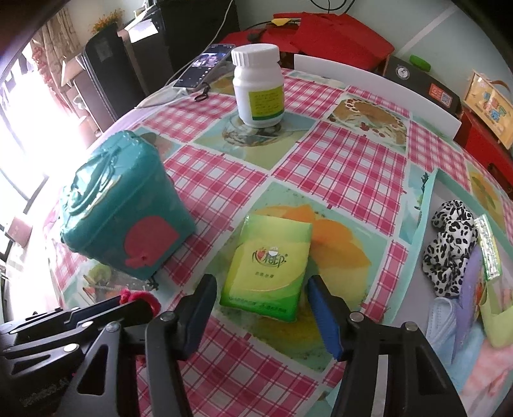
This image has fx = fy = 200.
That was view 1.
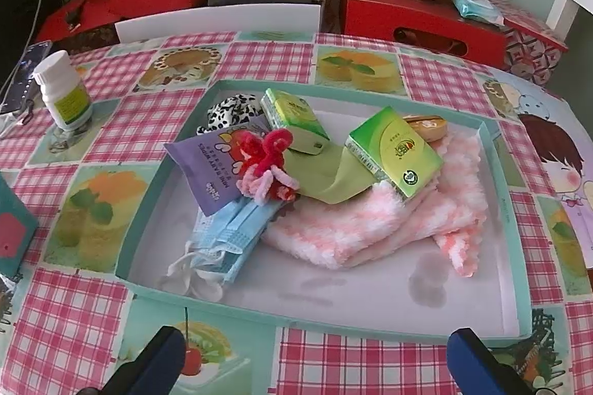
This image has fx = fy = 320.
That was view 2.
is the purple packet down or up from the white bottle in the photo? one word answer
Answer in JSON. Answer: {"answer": "down"}
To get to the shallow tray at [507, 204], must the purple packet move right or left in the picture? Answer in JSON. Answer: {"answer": "right"}
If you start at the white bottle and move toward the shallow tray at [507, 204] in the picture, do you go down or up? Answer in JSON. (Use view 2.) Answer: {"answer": "down"}
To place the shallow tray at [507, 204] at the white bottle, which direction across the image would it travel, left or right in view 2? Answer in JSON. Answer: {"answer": "left"}
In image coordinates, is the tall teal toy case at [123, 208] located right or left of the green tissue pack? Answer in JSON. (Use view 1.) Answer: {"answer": "left"}
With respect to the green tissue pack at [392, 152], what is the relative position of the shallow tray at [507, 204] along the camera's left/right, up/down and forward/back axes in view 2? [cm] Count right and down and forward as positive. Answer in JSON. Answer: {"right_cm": 11.2, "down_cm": 3.1, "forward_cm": 2.3}
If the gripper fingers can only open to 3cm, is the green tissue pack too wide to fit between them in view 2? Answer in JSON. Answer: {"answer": true}
